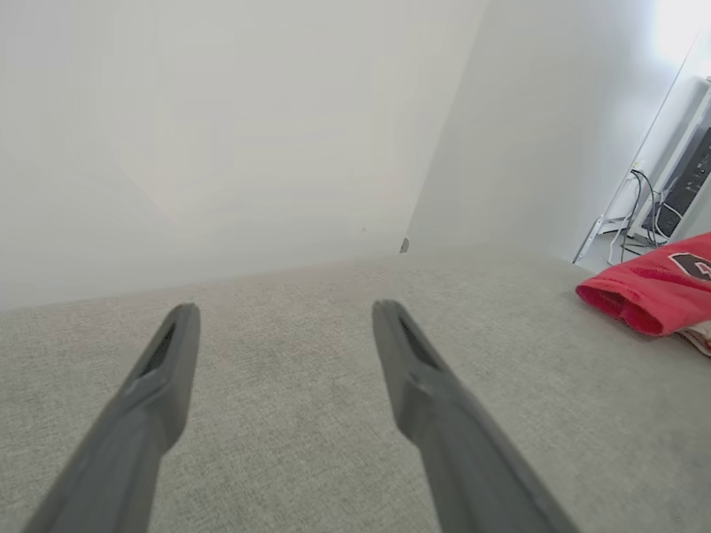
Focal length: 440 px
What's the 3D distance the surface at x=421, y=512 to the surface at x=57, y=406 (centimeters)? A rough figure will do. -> about 18 centimeters
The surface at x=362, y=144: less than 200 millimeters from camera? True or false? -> false
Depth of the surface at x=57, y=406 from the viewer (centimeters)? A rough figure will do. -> about 19 centimeters
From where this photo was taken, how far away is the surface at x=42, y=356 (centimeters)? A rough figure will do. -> about 22 centimeters
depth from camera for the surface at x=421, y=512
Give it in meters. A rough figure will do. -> about 0.20 meters
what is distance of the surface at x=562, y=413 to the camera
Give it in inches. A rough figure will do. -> about 11 inches
